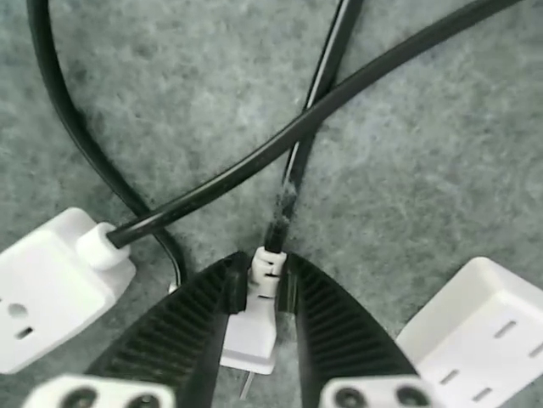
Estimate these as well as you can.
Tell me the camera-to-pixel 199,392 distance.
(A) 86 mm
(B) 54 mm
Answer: (A) 86 mm
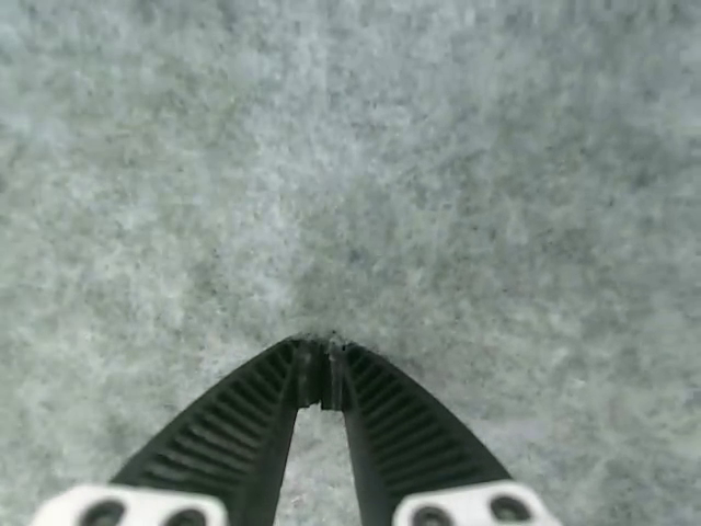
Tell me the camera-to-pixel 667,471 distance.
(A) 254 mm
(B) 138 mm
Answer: (B) 138 mm
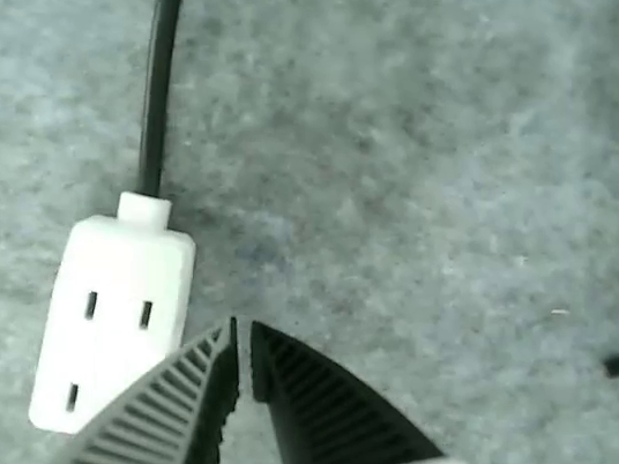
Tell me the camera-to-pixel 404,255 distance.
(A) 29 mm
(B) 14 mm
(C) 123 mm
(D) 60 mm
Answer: (C) 123 mm
